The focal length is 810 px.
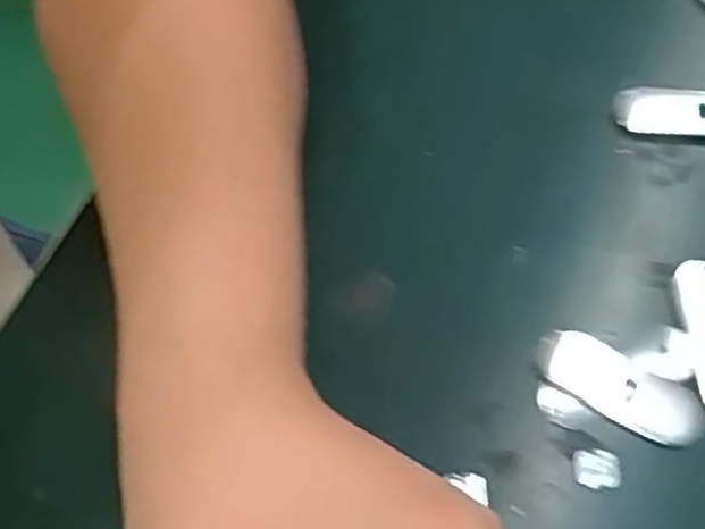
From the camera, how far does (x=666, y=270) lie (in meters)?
0.255

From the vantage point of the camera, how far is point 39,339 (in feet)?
1.145

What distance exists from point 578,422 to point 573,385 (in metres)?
0.011

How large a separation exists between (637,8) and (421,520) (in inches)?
8.85

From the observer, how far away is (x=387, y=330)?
26.0cm

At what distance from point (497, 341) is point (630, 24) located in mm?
134

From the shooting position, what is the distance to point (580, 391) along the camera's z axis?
24.2cm

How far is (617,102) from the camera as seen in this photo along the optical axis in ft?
0.918

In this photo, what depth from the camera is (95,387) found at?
13.83 inches

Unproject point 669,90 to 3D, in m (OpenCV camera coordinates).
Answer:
(0.114, -0.063, 0.279)

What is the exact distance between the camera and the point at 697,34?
28.6 centimetres

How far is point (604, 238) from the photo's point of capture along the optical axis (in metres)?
0.262

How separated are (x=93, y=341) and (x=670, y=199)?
236 mm

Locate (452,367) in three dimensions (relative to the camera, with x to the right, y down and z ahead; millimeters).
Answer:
(32, 32, 254)

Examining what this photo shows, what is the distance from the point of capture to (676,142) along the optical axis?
272 mm

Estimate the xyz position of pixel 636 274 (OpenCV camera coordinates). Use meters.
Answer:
(0.093, 0.003, 0.257)
